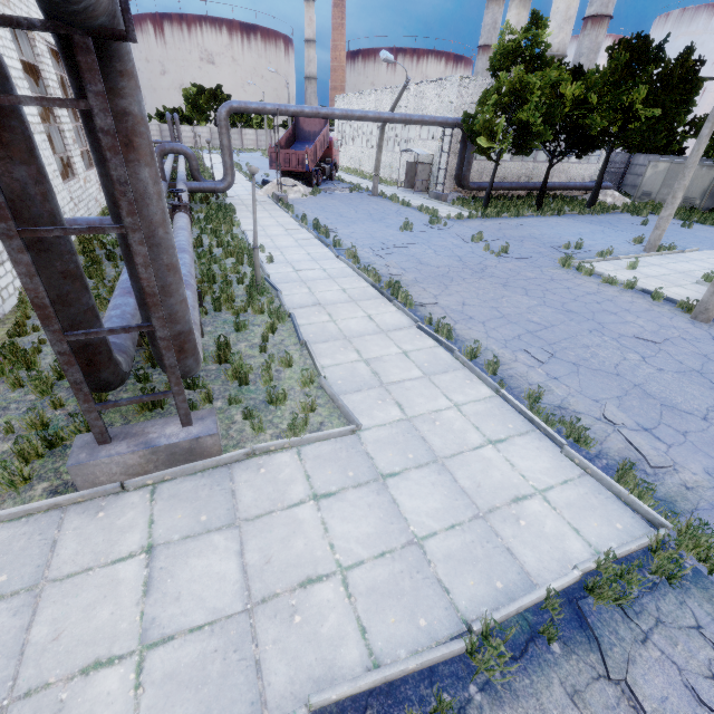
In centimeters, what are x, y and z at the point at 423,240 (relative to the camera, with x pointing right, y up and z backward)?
(316, 555, -1700)

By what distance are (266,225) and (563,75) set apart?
18320mm

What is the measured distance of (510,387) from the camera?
721 cm

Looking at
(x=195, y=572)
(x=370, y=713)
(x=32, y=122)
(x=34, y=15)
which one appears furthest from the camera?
(x=34, y=15)

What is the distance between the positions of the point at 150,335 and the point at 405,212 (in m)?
21.2

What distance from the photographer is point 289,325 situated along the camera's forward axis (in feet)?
29.7

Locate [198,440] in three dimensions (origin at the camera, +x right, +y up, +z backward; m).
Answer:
(-2.18, -1.14, -4.90)

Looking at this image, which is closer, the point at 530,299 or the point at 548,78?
the point at 530,299

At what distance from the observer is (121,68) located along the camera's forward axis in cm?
322

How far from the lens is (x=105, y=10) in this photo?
2.71m

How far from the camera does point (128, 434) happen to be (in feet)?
15.9

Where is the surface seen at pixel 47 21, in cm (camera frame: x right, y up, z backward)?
(-236, 255, -272)

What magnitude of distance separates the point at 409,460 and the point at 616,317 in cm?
880

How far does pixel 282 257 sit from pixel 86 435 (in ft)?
33.7

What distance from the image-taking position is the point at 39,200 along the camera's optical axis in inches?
139

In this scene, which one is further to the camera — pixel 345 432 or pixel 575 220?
pixel 575 220

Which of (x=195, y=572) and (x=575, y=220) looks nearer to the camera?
(x=195, y=572)

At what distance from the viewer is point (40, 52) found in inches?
568

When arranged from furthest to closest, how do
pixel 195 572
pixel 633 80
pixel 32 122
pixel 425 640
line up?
pixel 633 80 > pixel 32 122 > pixel 195 572 > pixel 425 640

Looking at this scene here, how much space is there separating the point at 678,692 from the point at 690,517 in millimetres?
1983

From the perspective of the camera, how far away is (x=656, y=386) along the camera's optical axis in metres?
7.49

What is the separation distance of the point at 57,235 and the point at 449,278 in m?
11.0

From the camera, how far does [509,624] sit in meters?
3.68
